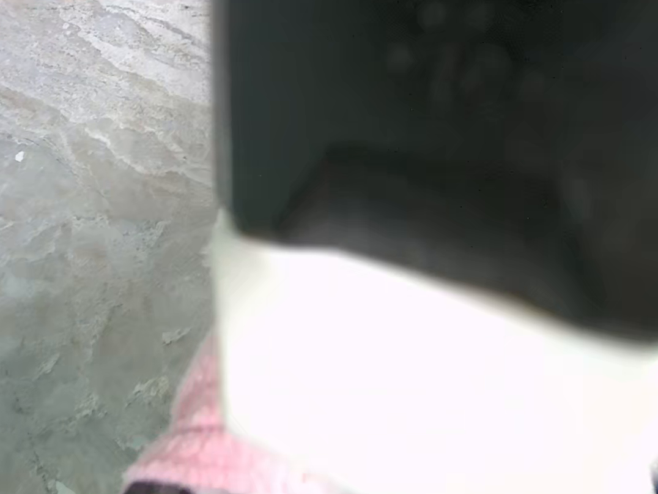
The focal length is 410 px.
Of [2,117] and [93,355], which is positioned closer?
[93,355]

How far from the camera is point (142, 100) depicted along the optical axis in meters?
0.333

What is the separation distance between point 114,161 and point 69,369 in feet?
0.504

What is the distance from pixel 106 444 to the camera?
278mm

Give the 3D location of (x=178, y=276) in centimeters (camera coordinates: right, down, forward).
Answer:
(-11.7, 2.1, 30.6)

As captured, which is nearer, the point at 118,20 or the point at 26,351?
the point at 26,351

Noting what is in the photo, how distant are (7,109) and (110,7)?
12.6cm

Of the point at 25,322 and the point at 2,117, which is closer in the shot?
the point at 25,322

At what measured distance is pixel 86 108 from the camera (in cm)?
32.7

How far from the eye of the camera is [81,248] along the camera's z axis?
0.994 ft

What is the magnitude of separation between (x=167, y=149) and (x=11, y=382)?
0.199 m

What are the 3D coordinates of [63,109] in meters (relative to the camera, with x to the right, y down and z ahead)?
(-0.229, -0.111, 0.325)

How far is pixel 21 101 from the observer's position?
1.058ft

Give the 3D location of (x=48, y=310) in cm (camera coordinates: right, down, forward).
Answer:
(-21.3, 4.5, 29.1)

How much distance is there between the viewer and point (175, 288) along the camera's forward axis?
0.997ft

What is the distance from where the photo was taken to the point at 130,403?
0.934 ft

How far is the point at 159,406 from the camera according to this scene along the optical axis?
0.286 metres

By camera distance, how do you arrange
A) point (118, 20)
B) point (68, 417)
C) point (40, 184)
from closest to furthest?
point (68, 417) → point (40, 184) → point (118, 20)

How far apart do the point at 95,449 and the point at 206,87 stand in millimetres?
275

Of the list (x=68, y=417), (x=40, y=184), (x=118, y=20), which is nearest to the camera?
(x=68, y=417)

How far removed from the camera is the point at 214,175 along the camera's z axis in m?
0.325

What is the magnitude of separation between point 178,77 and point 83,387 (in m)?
0.245

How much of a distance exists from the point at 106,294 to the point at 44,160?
0.123m
